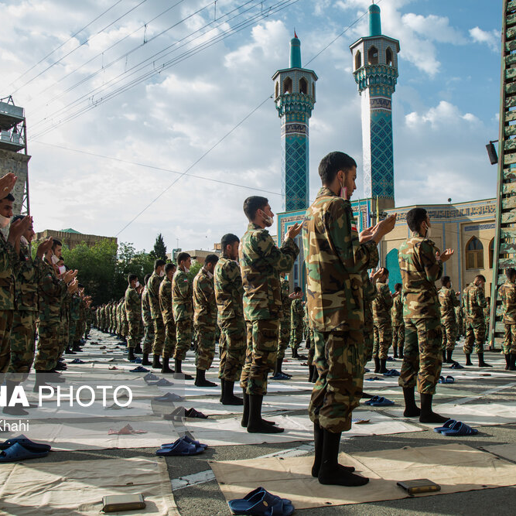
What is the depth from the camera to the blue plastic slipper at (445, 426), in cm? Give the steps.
Edges: (433, 429), (460, 422)
Actual span parallel to the image plane ≈ 24.9 cm
Span in the image = √((460 − 433)² + (429 − 422)²) = 28 px
Focal length ≈ 460 px
Distance = focal length × actual span ÷ span in the image = 460 × 24.9 ÷ 28 = 409.1 cm
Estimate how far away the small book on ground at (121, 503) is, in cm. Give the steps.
Edges: (102, 504), (144, 500)
Actual span parallel to the image plane ≈ 21.9 cm
Span in the image = √((144 − 102)² + (504 − 500)²) = 42 px
Distance = focal length × actual span ÷ span in the image = 460 × 21.9 ÷ 42 = 239.9 cm
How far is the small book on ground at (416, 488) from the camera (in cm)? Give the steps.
Edges: (396, 482), (440, 488)
Actual span parallel to the image plane ≈ 26.1 cm
Span in the image = √((440 − 396)² + (488 − 482)²) = 44 px
Distance = focal length × actual span ÷ span in the image = 460 × 26.1 ÷ 44 = 272.9 cm
